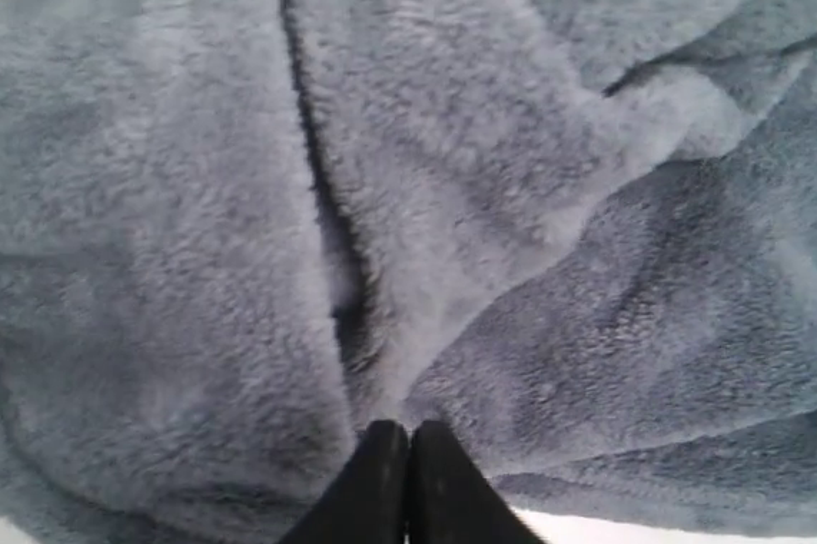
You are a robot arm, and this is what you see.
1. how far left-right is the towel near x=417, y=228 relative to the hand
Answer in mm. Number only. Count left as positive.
-3
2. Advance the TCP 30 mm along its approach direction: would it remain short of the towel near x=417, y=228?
yes
